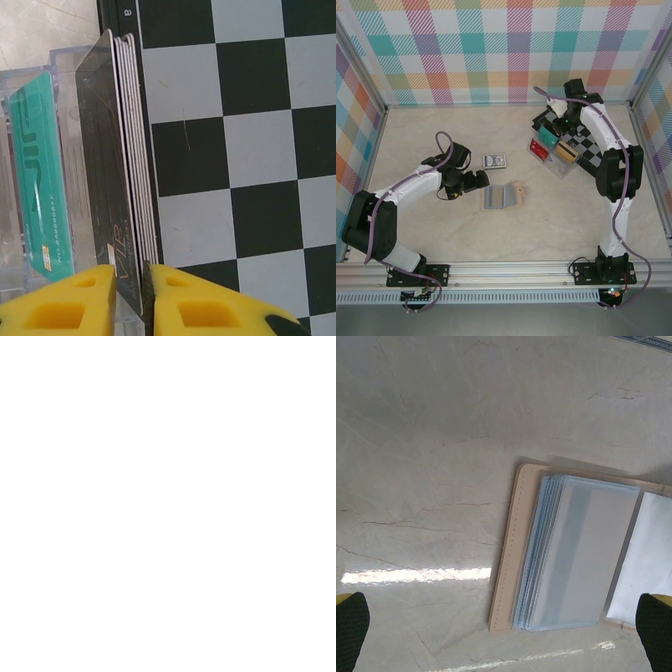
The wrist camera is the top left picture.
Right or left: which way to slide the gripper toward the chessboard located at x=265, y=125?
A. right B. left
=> A
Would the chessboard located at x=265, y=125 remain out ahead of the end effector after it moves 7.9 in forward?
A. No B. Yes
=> A
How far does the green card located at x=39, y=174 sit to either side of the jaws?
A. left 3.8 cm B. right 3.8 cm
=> A
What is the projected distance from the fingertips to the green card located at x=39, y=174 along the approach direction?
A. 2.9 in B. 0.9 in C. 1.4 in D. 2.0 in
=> D
